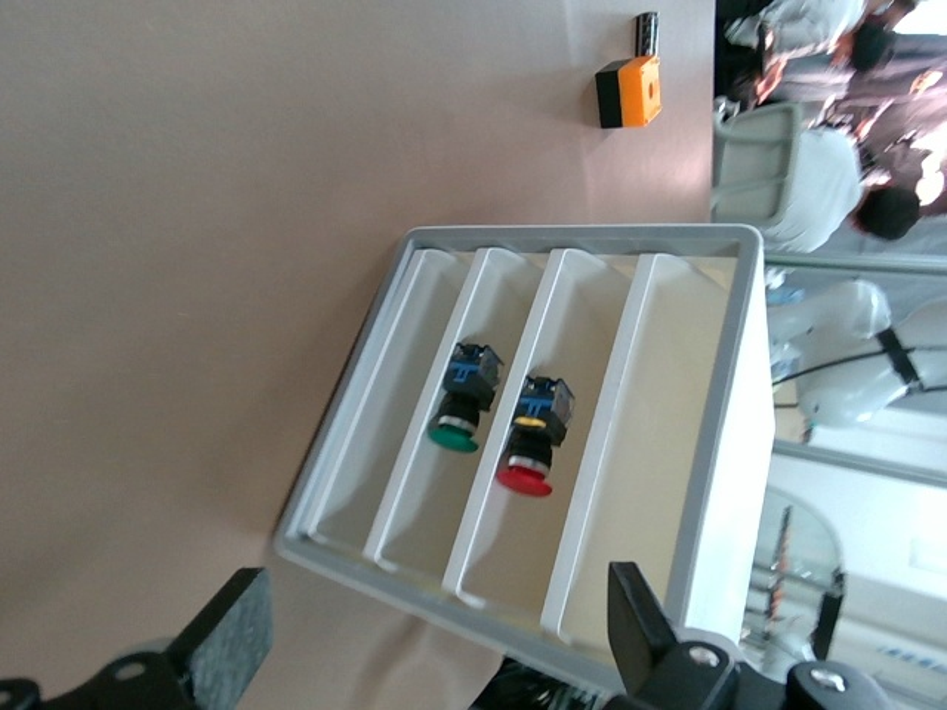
<question>In the wrist camera's image, what's the vertical gap between the green-capped button located at x=463, y=407 and the gripper's pointing direction in inches?</question>
<answer>up by 0.3 in</answer>
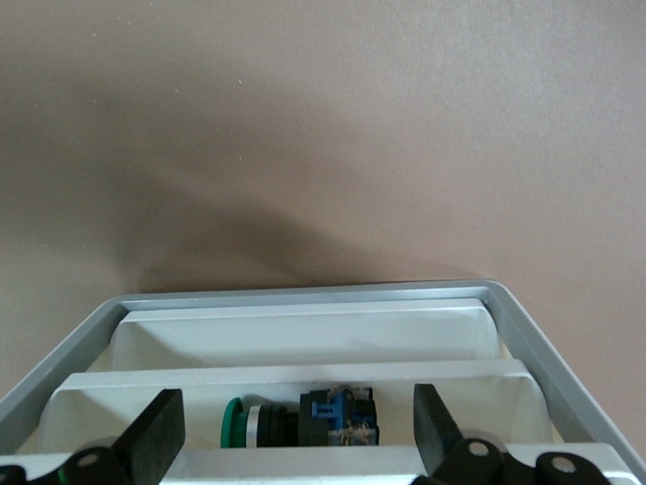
<question>In the wrist camera's image, what's the vertical gap between the green-capped button located at x=299, y=424 and the gripper's pointing direction in inches?</question>
<answer>down by 0.9 in</answer>
